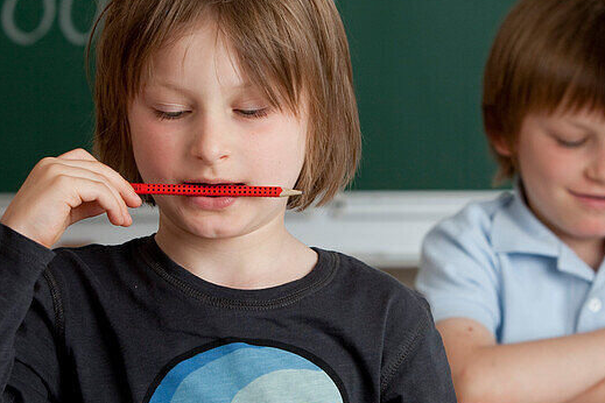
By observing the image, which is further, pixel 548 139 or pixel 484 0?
pixel 484 0

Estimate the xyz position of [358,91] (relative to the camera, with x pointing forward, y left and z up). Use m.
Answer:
(2.90, -0.14, 0.27)

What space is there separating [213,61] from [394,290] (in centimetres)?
31

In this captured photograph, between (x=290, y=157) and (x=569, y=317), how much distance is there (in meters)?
0.91

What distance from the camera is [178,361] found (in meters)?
1.17

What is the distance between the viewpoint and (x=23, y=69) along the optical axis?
2872mm

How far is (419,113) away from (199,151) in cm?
186

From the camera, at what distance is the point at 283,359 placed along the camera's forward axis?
1.17 meters

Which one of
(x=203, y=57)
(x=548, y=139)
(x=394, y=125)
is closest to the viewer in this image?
(x=203, y=57)

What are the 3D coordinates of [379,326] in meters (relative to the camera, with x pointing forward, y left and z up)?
(1.21, -0.08, -0.13)

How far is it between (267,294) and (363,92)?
5.80 feet

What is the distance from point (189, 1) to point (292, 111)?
15 centimetres

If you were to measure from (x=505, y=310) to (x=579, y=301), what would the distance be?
12cm

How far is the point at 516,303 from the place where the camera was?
1.92m

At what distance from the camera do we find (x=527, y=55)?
192cm

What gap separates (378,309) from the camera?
1221 millimetres

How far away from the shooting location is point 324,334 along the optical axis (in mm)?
1197

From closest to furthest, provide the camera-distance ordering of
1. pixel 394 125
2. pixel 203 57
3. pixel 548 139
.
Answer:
pixel 203 57 < pixel 548 139 < pixel 394 125

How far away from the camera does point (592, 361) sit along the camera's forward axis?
1741 millimetres

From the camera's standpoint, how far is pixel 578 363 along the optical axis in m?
1.73

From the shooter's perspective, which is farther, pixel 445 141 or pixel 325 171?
pixel 445 141

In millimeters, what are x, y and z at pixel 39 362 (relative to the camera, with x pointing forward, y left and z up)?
(1161, 252, -154)

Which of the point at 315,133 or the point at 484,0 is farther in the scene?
the point at 484,0
